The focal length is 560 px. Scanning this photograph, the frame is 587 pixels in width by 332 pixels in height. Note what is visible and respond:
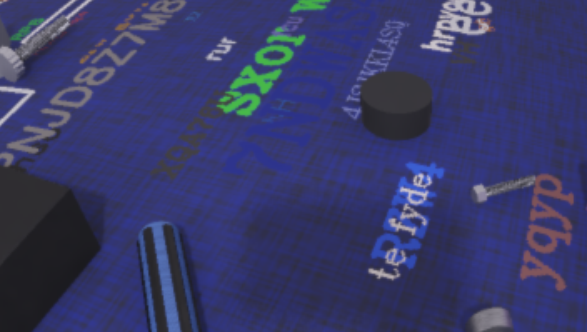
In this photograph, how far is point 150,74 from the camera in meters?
0.304

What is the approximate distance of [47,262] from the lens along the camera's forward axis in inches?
7.21

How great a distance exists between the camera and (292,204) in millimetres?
221

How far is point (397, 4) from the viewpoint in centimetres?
33.7

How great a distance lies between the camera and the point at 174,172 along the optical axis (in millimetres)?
241

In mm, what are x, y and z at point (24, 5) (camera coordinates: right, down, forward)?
(-217, -140, 419)

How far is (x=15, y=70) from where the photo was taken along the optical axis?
1.020ft

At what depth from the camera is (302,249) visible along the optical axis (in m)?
0.204

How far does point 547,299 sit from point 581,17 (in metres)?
0.214

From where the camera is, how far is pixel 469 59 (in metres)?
0.287

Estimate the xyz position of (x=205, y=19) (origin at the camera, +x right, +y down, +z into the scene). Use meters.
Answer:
(-0.052, -0.093, 0.346)
